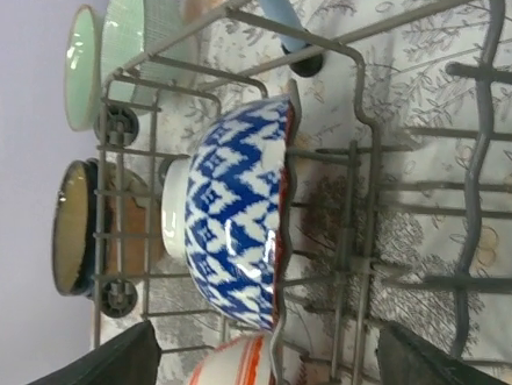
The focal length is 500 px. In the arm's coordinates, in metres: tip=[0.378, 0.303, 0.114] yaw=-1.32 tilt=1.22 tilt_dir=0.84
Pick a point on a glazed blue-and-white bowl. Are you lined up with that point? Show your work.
Glazed blue-and-white bowl: at (242, 179)
Spot straight below the gripper: (482, 315)
Gap right in the picture ~ -0.045 m
Gap up in the picture ~ 0.055 m
Picture right, in the arm's axes = (cos(yaw), sin(yaw)) = (cos(-1.32), sin(-1.32)) = (0.248, -0.969)
Picture up, in the arm's axes = (-sin(yaw), cos(yaw)) = (0.969, 0.248)
Move = gap right * picture right + gap up * picture up = -0.045 * (0.248, -0.969) + 0.055 * (0.969, 0.248) = (0.042, 0.057) m
Target = tip + move = (0.378, 0.303) + (0.042, 0.057) = (0.420, 0.360) m
Length of the move = sqrt(0.042**2 + 0.057**2) = 0.071 m
Lined up (within 0.02 m)? 0.071 >= 0.02, so no
